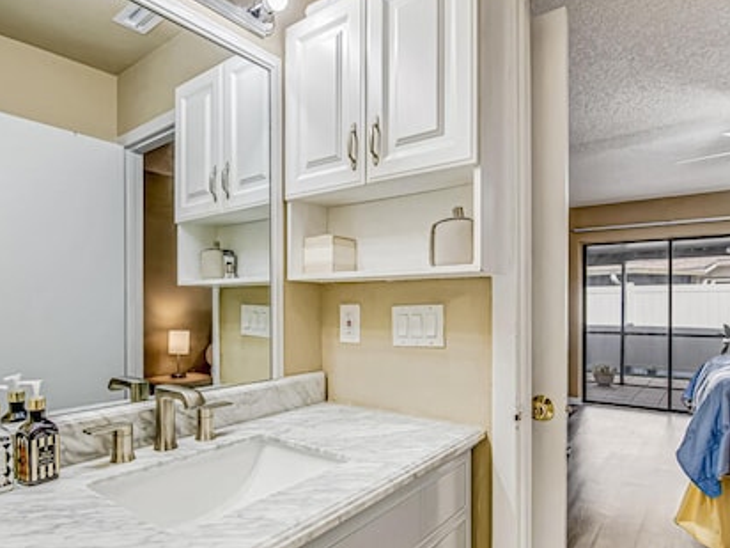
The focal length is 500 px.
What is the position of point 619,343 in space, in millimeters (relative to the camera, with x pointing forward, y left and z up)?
(6287, -3075, -861)

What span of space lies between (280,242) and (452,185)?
55cm

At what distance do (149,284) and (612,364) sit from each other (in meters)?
6.32

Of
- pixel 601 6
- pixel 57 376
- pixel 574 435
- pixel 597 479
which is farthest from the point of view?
pixel 574 435

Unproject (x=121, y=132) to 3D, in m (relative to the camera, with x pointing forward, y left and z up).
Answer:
(1.21, 0.59, 0.34)

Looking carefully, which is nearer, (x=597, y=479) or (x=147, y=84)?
(x=147, y=84)

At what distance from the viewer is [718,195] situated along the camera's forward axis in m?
5.49

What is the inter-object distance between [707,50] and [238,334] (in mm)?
2607

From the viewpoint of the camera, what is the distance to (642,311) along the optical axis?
6.14 meters

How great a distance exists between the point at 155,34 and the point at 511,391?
1.30 m

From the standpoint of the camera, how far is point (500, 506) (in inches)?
54.6

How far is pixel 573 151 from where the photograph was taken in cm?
412

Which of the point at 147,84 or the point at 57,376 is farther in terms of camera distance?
the point at 147,84

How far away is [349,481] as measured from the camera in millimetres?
949

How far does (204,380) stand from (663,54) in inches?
104

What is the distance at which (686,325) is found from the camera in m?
5.89

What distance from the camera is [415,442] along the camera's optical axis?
124cm

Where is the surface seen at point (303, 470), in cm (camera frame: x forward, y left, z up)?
(120, 15, -48)

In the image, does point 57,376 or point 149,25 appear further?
point 149,25

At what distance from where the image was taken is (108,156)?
3.89ft

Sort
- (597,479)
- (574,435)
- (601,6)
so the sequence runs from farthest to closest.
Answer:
(574,435), (597,479), (601,6)

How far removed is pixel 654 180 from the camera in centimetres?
506

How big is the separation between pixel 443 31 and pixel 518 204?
48cm
